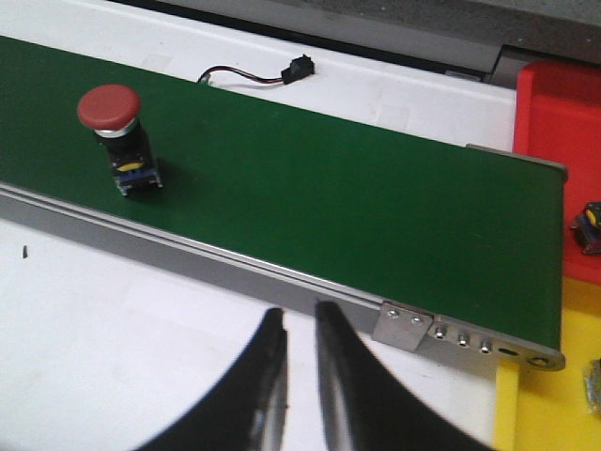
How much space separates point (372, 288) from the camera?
30.4cm

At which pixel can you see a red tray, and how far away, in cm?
[556,113], 48.7 cm

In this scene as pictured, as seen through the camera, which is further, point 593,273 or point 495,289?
point 593,273

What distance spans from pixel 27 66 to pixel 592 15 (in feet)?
1.710

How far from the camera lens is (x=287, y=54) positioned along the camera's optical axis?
21.34 inches

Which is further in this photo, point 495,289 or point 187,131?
point 187,131

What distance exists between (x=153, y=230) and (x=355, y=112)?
10.13 inches

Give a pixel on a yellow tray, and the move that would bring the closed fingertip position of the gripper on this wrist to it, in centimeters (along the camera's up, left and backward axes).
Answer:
(541,413), offset (-10.6, -16.7, -20.8)

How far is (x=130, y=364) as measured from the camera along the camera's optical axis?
13.62 inches

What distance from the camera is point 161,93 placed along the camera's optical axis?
0.406 meters

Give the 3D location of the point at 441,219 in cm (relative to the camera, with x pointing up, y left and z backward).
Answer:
(-0.3, -10.4, -33.4)

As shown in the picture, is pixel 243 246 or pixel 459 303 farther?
pixel 243 246

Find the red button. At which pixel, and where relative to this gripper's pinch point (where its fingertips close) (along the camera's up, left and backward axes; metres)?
(116, 135), offset (0.081, 0.115, -0.172)

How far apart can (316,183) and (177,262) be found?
5.52 inches

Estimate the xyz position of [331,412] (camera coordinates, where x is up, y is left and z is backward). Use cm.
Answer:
(-4.0, -0.7, -9.5)

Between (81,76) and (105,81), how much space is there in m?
0.024

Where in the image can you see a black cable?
(269,81)

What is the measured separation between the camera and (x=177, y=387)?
337 millimetres

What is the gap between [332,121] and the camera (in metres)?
0.387

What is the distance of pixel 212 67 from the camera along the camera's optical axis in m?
0.505

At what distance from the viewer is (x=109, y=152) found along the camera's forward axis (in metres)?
0.306
